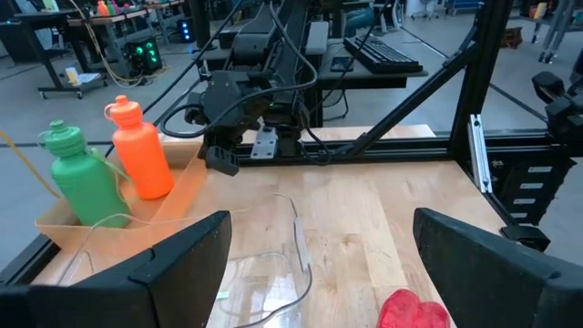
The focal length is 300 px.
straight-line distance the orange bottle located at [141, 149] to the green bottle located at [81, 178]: 0.108 m
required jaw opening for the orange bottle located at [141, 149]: 0.072 m
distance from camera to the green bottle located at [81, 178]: 0.427 m
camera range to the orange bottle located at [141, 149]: 0.514 m
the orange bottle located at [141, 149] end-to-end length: 0.199 m
